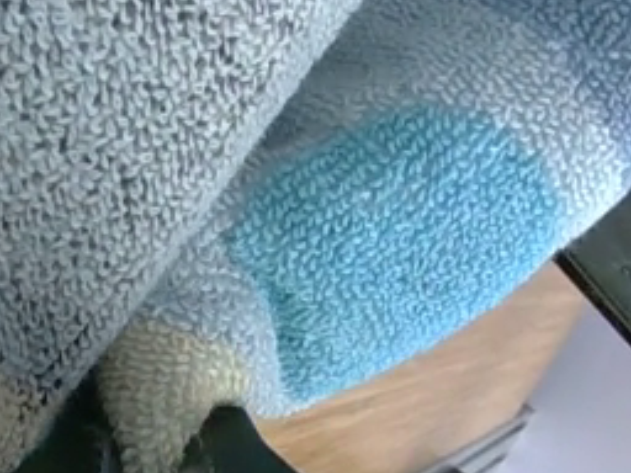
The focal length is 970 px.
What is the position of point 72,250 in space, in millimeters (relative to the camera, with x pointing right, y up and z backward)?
(-24, -1, -93)

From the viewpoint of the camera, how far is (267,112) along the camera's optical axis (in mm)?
106

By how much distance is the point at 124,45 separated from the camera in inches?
3.42

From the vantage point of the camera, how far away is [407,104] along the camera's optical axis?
0.378 feet

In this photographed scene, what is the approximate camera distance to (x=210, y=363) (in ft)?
0.368

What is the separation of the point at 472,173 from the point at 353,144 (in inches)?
0.55

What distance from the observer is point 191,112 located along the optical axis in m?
0.096

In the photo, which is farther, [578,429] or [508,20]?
[578,429]

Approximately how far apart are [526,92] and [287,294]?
3.6 cm

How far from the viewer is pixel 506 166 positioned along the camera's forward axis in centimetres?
11.5

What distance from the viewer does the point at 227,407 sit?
0.116 metres

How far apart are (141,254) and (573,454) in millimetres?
723

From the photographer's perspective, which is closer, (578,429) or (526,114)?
(526,114)

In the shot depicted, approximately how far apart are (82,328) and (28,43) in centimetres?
3.3

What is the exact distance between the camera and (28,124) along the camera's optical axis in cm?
8.3

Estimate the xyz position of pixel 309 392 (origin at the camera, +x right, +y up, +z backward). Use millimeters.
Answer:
(-1, -20, -127)

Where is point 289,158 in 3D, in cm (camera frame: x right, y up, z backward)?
(-0.3, 0.9, -11.6)

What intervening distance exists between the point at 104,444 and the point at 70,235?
26mm

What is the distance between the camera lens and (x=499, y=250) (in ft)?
0.392

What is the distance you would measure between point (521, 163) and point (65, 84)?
0.055m
